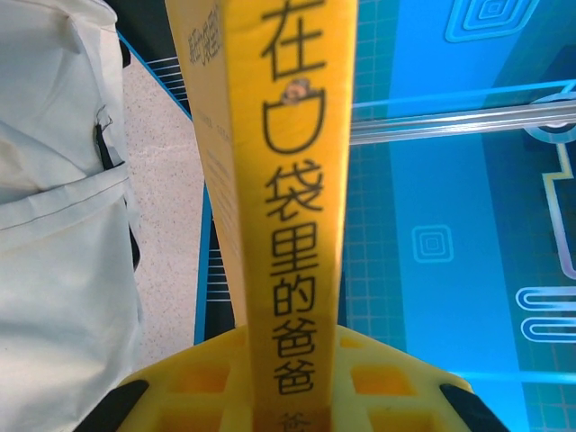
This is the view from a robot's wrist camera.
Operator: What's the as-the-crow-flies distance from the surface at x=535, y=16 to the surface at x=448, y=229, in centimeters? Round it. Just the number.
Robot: 38
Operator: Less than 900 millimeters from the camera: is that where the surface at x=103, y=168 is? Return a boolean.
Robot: True
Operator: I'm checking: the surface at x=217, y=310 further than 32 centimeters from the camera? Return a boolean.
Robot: True
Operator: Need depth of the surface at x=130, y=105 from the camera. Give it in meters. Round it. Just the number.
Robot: 0.52
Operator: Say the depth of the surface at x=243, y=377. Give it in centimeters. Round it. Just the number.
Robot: 6
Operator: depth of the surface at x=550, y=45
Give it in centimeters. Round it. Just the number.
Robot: 55
